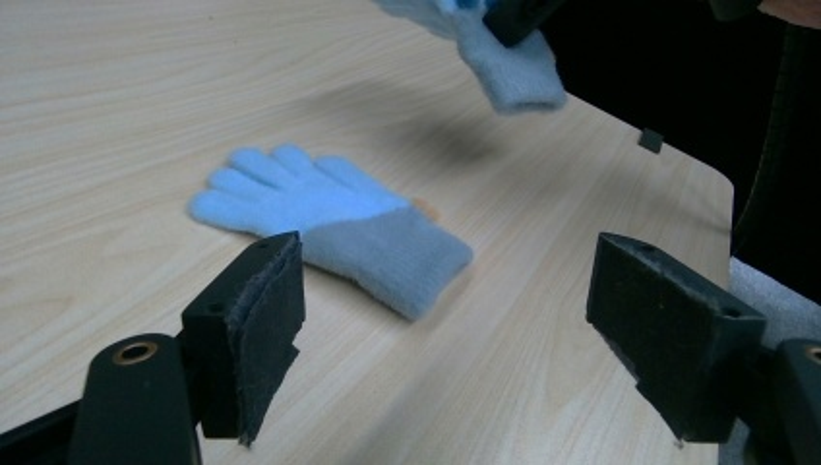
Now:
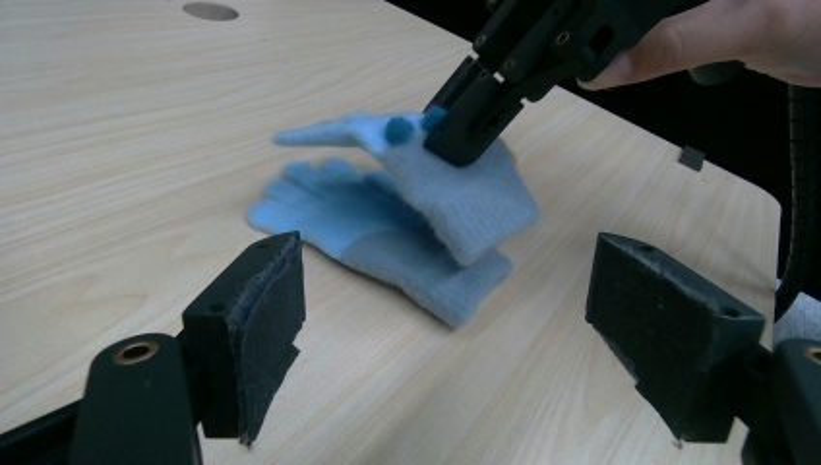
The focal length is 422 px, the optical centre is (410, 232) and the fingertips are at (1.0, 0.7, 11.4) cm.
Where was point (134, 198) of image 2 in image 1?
[59, 191]
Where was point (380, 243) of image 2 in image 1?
[334, 234]
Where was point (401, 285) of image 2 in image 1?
[356, 278]
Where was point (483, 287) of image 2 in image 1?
[442, 277]
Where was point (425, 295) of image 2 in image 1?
[381, 287]
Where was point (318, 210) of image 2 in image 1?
[269, 200]
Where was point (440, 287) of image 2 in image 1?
[397, 279]
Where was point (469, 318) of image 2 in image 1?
[428, 310]
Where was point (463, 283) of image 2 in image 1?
[421, 274]
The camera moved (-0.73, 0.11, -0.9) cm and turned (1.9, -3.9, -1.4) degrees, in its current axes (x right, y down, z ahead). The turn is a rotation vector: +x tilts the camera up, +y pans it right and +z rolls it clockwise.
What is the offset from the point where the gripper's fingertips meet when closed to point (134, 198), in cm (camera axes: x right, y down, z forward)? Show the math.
Same point in image 1: (59, 191)
Lens distortion: small
Corrected for the turn = (59, 191) rotated by (-1.9, 3.9, 1.4) degrees = (107, 199)
Disparity in x = 107 - 134 = -27 px
Pixels from centre = 107 - 410 = -303 px
Depth = (focal length * move right - pixels from centre * move ahead) / disparity = (422 * (-0.73) - (-303) * (-0.9)) / (-27) = (-308.06 - 272.7) / (-27) = -580.76 / (-27) = 21.5 cm
Right of the camera: about -14.2 cm
Down from the camera: about -1.8 cm
Offset = (right, down, depth) - fingertips = (-14.2, -1.8, 21.5) - (1.0, 0.7, 11.4) = (-15.2, -2.5, 10.1) cm
Would closing now pinch that exact spot? no
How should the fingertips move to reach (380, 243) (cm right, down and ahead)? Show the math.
Same point in image 1: (334, 234)
Lens distortion: small
Corrected for the turn = (334, 234) rotated by (-1.9, 3.9, 1.4) degrees = (363, 246)
Disparity in x = 363 - 380 = -17 px
Pixels from centre = 363 - 410 = -47 px
Depth = (focal length * move right - pixels from centre * move ahead) / disparity = (422 * (-0.73) - (-47) * (-0.9)) / (-17) = (-308.06 - 42.3) / (-17) = -350.36 / (-17) = 20.6 cm
Right of the camera = (x - centre x) * depth / focal length = (380 - 410) * 20.6 / 422 = -1.5 cm
Down from the camera = (y - centre y) * depth / focal length = (243 - 232) * 20.6 / 422 = 0.5 cm
Offset = (right, down, depth) - fingertips = (-1.5, 0.5, 20.6) - (1.0, 0.7, 11.4) = (-2.5, -0.2, 9.2) cm
Would closing now pinch that exact spot? no
